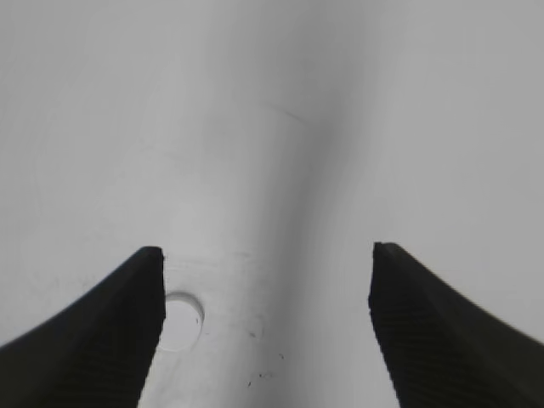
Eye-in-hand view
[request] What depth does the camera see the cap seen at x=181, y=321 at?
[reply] About 12.4 in.
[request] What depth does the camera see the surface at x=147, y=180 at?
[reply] About 12.1 in.
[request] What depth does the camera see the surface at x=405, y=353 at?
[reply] About 3.8 in.
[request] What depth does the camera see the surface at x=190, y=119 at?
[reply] About 12.1 in.
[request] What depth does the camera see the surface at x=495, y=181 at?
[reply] About 13.1 in.
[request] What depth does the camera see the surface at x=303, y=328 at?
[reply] About 12.8 in.
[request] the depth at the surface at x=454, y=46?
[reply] About 12.7 in.
